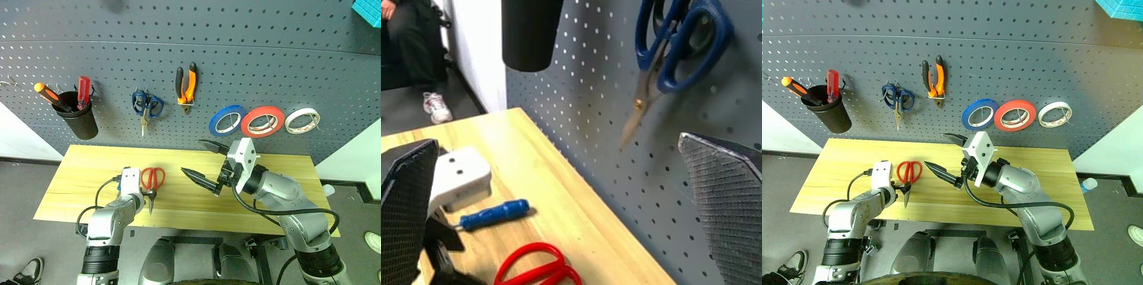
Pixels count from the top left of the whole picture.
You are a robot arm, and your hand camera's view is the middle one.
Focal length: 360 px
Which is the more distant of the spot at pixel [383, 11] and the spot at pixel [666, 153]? spot at pixel [383, 11]
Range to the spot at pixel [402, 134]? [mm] 602
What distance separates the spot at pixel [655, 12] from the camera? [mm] 288
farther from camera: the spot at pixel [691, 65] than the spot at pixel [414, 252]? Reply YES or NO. YES
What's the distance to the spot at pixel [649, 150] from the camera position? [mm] 404
